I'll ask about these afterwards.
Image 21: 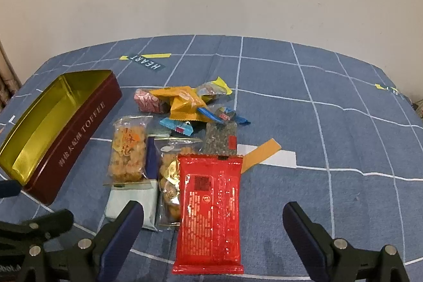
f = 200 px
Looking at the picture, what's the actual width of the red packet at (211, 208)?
5.1 cm
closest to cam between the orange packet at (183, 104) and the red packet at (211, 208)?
the red packet
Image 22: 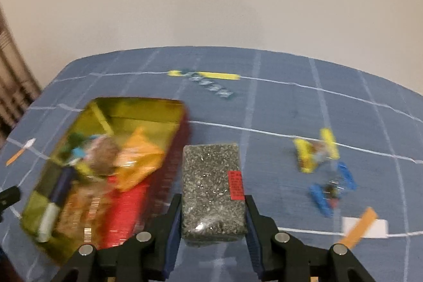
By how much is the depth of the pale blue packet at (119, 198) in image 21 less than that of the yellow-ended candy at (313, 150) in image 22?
2.9 cm
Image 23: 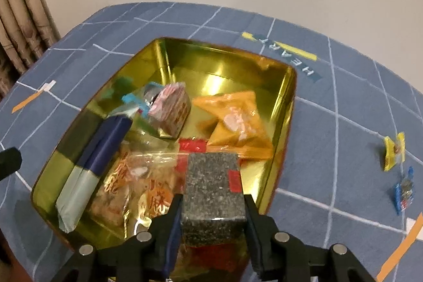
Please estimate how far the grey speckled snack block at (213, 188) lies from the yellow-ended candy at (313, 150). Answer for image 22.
16.0 cm
